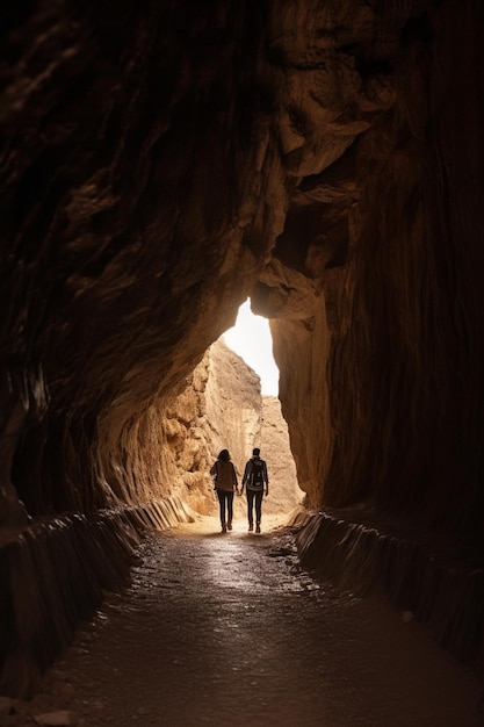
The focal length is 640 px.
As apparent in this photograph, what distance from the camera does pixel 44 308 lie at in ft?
14.3

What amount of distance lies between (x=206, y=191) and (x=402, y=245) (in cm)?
240

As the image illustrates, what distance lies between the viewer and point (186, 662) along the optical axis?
12.1 feet

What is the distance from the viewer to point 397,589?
14.7ft

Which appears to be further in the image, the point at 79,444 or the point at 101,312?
the point at 79,444

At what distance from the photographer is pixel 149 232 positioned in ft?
18.1

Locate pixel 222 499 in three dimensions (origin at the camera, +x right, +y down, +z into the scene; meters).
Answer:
(-0.38, 2.64, 12.43)

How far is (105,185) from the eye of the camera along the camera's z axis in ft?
13.9

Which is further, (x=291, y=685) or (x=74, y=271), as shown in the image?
(x=74, y=271)

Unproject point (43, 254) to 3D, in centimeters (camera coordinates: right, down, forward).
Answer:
(-124, -68, 402)

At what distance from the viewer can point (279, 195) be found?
333 inches

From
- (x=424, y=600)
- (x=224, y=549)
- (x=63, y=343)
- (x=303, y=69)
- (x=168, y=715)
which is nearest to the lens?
(x=168, y=715)

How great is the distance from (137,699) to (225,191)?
4887mm

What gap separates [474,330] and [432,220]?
1309 mm

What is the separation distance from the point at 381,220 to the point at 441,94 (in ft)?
9.03

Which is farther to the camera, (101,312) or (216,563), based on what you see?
(216,563)

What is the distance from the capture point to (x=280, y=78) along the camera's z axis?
668 cm

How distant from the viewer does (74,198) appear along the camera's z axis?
4070 millimetres

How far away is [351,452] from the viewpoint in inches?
368

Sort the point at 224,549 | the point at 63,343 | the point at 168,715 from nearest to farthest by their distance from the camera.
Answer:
the point at 168,715 → the point at 63,343 → the point at 224,549

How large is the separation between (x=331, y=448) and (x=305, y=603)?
559 centimetres

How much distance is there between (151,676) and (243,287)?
7017mm

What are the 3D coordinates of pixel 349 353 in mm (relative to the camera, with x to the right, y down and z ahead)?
(1604, -147, 9539)
